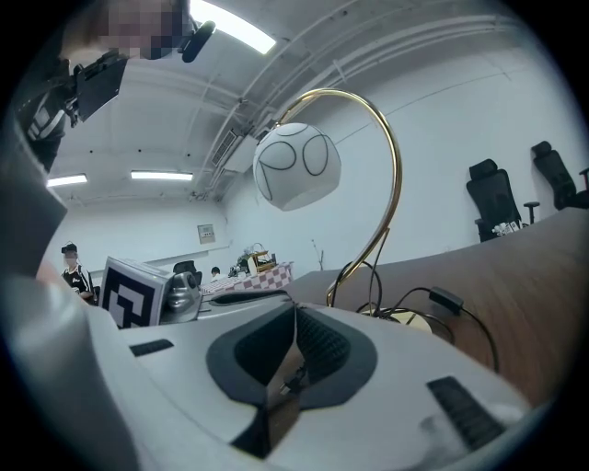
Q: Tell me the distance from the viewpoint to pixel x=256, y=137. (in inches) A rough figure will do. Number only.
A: 77
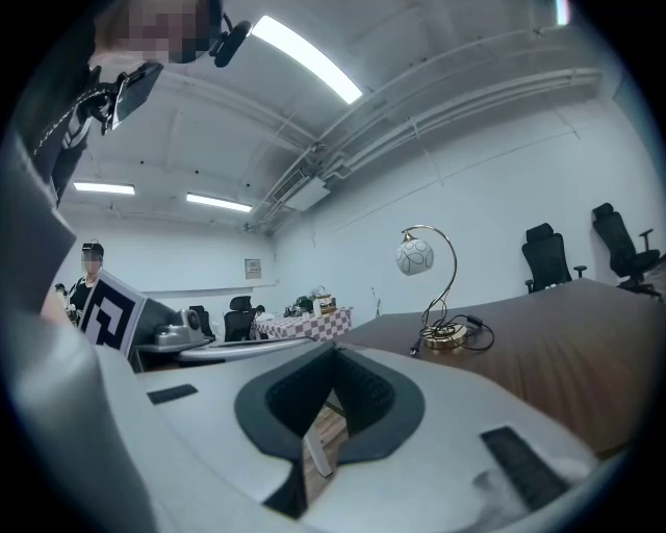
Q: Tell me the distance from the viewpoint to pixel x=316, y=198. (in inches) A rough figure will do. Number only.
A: 111
